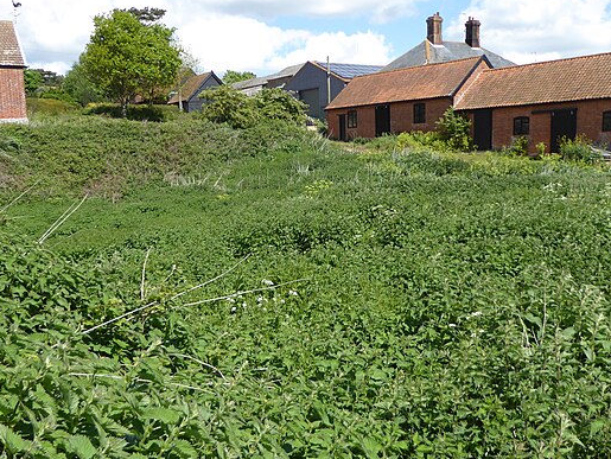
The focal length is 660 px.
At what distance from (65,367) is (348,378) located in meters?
2.78

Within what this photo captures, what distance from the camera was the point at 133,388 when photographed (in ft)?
11.8

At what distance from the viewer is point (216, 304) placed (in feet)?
26.5

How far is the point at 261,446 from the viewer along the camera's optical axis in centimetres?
326

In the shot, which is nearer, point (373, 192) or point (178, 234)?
point (178, 234)

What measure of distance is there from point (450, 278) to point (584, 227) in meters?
3.08

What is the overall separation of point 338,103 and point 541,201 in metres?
33.1

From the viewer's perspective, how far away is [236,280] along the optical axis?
9279 millimetres

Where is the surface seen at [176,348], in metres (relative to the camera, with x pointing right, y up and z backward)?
(-1.06, -0.97, -5.41)

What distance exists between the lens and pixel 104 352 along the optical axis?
475 cm

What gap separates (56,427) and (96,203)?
19.4 meters

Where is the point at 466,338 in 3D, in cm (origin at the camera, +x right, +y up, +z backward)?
(143, -97, -582)

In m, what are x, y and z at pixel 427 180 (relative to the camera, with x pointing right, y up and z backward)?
(3.30, 1.30, -17.96)

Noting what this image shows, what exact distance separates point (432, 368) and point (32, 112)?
45.0 m

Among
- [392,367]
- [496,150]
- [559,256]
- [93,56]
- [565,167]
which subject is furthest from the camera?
[93,56]

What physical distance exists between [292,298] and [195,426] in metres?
5.12

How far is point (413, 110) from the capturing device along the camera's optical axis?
127ft

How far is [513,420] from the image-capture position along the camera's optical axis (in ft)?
13.9

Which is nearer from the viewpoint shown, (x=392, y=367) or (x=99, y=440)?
(x=99, y=440)

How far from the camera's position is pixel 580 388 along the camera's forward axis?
4.41 meters

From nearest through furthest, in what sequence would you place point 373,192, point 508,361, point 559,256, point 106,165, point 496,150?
1. point 508,361
2. point 559,256
3. point 373,192
4. point 106,165
5. point 496,150

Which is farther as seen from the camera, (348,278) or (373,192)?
(373,192)

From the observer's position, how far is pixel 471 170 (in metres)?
21.4
